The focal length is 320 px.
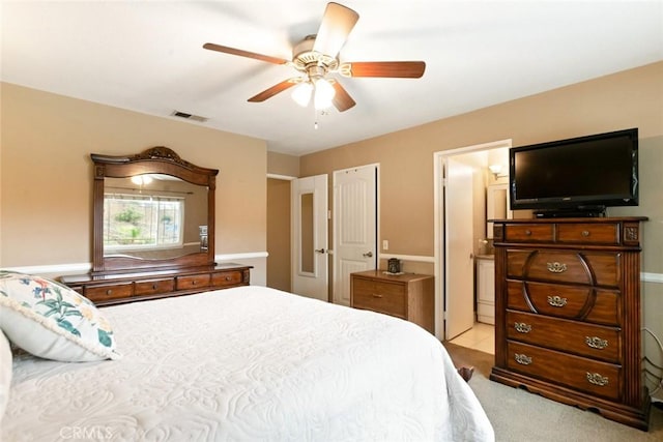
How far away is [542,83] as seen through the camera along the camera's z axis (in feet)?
8.65

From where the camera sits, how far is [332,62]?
1.91 metres

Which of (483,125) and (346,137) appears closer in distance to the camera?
(483,125)

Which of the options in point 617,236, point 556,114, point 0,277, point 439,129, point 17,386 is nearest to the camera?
point 17,386

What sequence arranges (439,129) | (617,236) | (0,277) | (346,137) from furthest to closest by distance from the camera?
(346,137) → (439,129) → (617,236) → (0,277)

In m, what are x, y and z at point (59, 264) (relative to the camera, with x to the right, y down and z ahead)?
(-2.43, 0.39, 2.88)

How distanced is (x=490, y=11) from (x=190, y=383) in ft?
7.36

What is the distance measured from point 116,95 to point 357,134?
257cm

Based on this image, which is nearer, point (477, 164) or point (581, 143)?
point (581, 143)

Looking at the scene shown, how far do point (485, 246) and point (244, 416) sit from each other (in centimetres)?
454

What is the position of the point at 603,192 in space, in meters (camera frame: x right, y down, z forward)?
(1.92, -0.20, 2.27)

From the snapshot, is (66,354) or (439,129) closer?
(66,354)

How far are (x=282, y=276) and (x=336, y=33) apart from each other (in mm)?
4449

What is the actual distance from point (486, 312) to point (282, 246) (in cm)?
327

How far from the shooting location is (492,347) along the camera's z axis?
347cm

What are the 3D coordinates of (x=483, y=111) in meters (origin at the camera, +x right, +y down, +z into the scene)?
(1.51, -1.09, 3.20)

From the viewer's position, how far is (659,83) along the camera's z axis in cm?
229

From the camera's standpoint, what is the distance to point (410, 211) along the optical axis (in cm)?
383

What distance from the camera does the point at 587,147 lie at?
92.0 inches

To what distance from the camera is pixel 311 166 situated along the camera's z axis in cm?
507

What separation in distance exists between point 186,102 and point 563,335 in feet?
12.1

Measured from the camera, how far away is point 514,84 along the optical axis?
266cm

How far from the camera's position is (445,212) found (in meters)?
3.61
